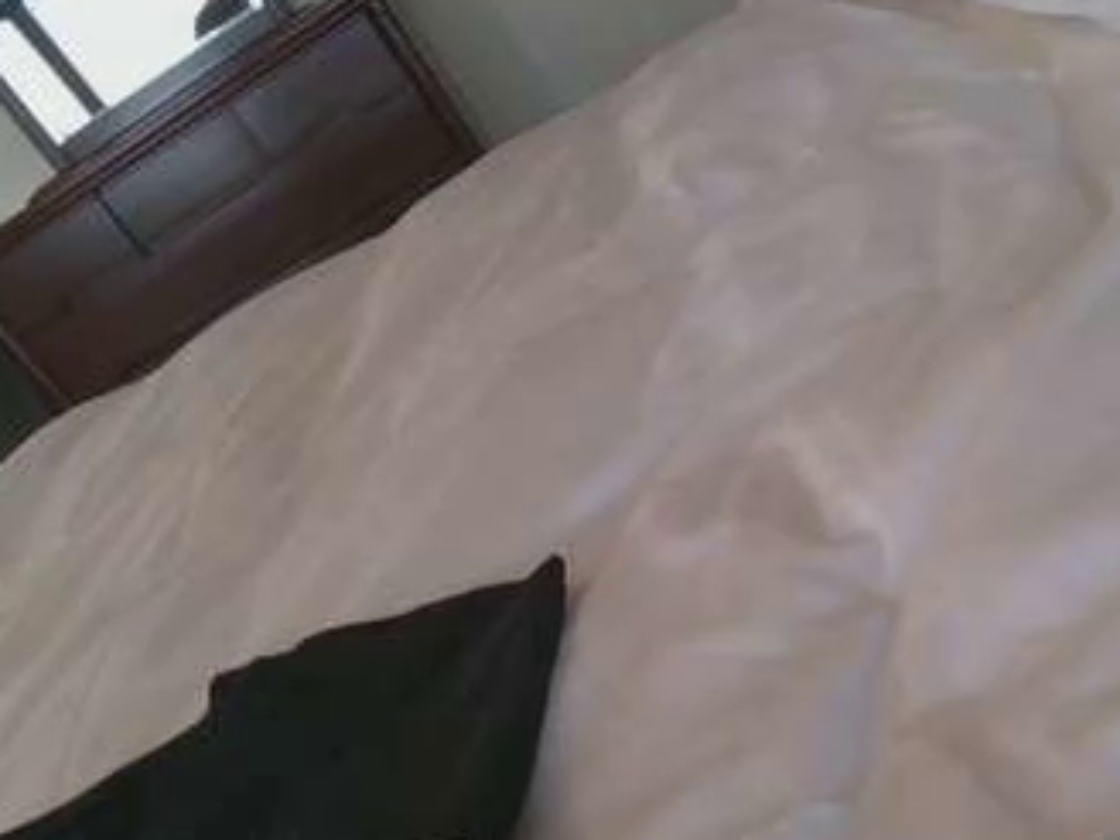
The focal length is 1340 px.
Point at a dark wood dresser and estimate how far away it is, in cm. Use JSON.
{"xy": [305, 145], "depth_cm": 294.1}
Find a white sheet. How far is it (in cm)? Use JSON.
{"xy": [1063, 435], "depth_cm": 40.6}
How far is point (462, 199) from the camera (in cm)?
140.1
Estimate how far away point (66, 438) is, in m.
1.511
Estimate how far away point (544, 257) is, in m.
0.967
